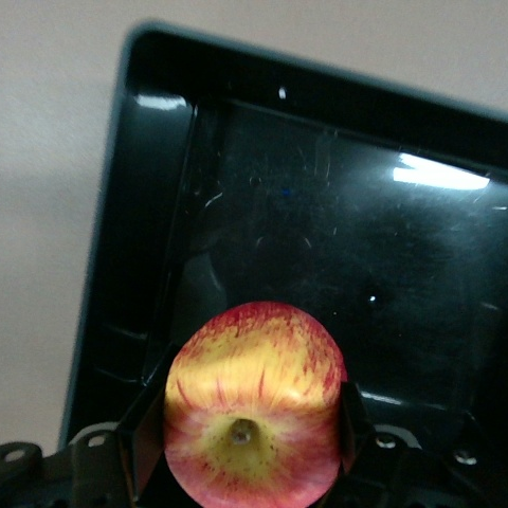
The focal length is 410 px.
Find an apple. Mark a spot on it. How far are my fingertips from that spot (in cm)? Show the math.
Where the fingertips would meet: pixel (252, 413), depth ≈ 16.4 cm
Apple: pixel (252, 441), depth ≈ 13.7 cm
Ahead = object depth - fingertip depth = 13.7 - 16.4 = -2.7 cm
Right of the fingertips ≈ 0.2 cm
Down from the fingertips ≈ -0.1 cm
Distance = √(ahead² + right² + down²) = √((-2.7)² + 0.2² + (-0.1)²) = 2.7 cm
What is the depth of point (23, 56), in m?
0.273
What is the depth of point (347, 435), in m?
0.129
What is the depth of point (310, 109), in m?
0.246
